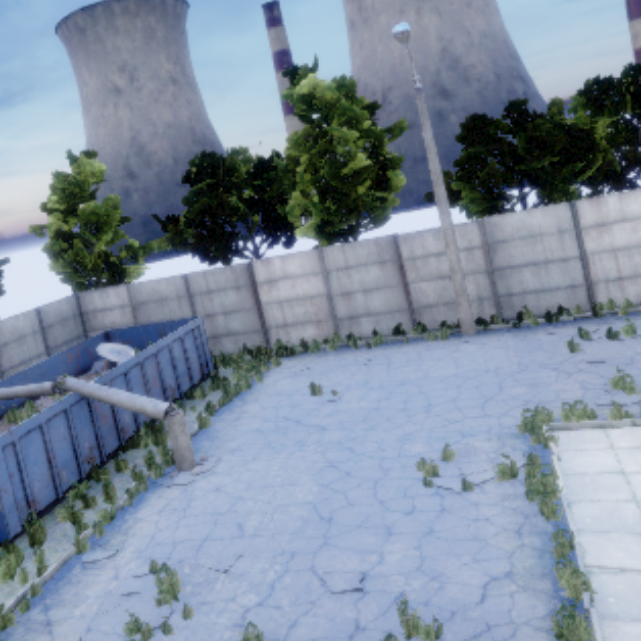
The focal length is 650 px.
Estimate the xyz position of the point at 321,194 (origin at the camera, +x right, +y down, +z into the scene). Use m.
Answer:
(-0.09, -4.87, 24.84)

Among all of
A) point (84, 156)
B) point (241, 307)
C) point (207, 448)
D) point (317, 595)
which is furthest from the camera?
point (84, 156)

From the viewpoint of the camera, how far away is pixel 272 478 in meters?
15.1

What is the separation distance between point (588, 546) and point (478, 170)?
16.9 meters

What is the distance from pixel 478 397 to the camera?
1788cm

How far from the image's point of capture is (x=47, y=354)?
2582cm

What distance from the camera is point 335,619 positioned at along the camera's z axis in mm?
10149

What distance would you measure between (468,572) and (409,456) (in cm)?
438

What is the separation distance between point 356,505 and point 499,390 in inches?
249

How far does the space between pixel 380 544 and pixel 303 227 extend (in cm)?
1908

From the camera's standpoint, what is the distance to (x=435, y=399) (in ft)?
59.9

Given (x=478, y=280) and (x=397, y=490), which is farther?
(x=478, y=280)

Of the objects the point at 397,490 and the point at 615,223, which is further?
the point at 615,223

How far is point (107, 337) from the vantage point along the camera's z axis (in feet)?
83.1

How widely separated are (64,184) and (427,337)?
17655 millimetres

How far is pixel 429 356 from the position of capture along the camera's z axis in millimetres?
22201

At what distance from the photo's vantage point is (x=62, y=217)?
29.4 metres

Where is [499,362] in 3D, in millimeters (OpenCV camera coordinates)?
(4919, 1040, 20345)

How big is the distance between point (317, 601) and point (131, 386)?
10278mm

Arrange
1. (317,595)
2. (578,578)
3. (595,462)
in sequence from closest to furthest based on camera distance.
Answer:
(578,578), (317,595), (595,462)

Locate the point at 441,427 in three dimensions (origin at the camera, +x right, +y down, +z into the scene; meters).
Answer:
(2.64, 2.36, 16.35)

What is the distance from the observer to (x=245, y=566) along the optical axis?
11.8m

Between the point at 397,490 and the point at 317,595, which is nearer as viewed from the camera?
the point at 317,595
